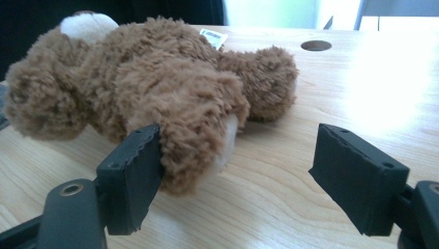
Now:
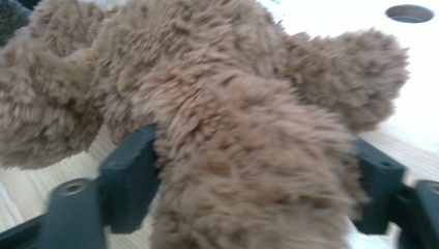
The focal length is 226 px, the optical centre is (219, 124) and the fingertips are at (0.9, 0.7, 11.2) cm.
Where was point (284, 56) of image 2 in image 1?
[215, 63]
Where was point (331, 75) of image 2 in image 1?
[246, 72]
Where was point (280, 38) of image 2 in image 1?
[210, 51]
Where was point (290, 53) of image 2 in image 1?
[220, 61]
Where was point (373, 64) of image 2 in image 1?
[270, 64]
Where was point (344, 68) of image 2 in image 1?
[253, 68]
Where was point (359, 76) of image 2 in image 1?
[263, 72]
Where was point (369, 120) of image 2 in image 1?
[277, 101]
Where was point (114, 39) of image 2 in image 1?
[102, 54]
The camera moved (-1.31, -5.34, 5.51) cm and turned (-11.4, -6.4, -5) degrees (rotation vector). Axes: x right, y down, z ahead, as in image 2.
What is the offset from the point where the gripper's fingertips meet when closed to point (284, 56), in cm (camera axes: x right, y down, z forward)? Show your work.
Match in image 1: (215, 63)
Lens distortion: small
With the camera's turn undone = (215, 63) rotated by (11.4, 6.4, 5) degrees = (249, 12)
Disparity in y = 12 − 56 = -44 px
Pixels from centre = 12 − 124 = -112 px
Depth = (focal length × move down − pixels from centre × move ahead) / disparity = (226 × (-5.34) − (-112) × 5.51) / (-44) = (-1206.84 − (-617.12)) / (-44) = -589.72 / (-44) = 13.4 cm
Right of the camera = (x − centre x) × depth / focal length = (284 − 219) × 13.4 / 226 = 3.9 cm
Down from the camera = (y − centre y) × depth / focal length = (56 − 124) × 13.4 / 226 = -4.0 cm
Offset = (right, down, depth) − fingertips = (3.9, -4.0, 13.4) − (0.9, 0.7, 11.2) = (3.0, -4.7, 2.2) cm
Is that point where the fingertips would close? no
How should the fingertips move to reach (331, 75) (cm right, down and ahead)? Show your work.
Match in image 1: (246, 72)
Lens distortion: small
With the camera's turn undone = (246, 72) rotated by (11.4, 6.4, 5) degrees = (282, 24)
Disparity in y = 24 − 75 = -51 px
Pixels from centre = 24 − 124 = -100 px
Depth = (focal length × move down − pixels from centre × move ahead) / disparity = (226 × (-5.34) − (-100) × 5.51) / (-51) = (-1206.84 − (-551)) / (-51) = -655.84 / (-51) = 12.9 cm
Right of the camera = (x − centre x) × depth / focal length = (331 − 219) × 12.9 / 226 = 6.4 cm
Down from the camera = (y − centre y) × depth / focal length = (75 − 124) × 12.9 / 226 = -2.8 cm
Offset = (right, down, depth) − fingertips = (6.4, -2.8, 12.9) − (0.9, 0.7, 11.2) = (5.5, -3.5, 1.7) cm
Is that point where the fingertips would close? no
